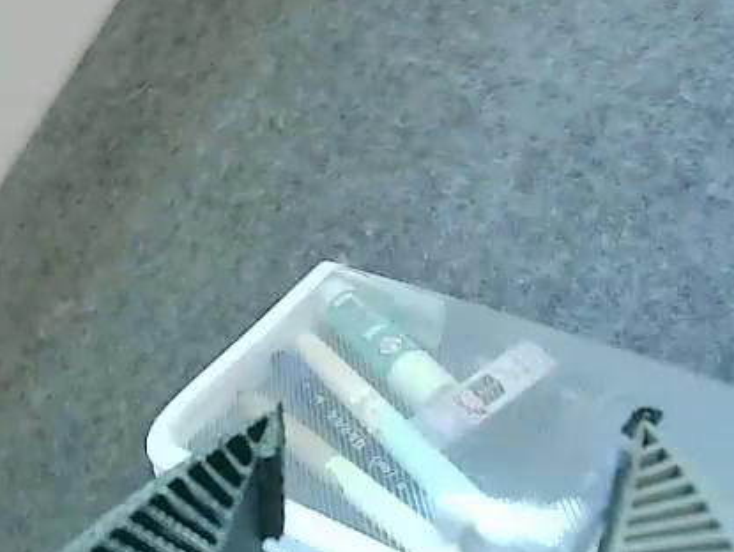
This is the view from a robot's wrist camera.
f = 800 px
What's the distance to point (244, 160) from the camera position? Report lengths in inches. 16.6 in
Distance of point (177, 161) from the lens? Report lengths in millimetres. 439 mm
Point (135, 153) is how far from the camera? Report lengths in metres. 0.454 m
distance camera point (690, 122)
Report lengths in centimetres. 33.7 cm
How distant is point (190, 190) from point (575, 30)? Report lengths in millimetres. 206 mm
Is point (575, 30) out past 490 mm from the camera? no
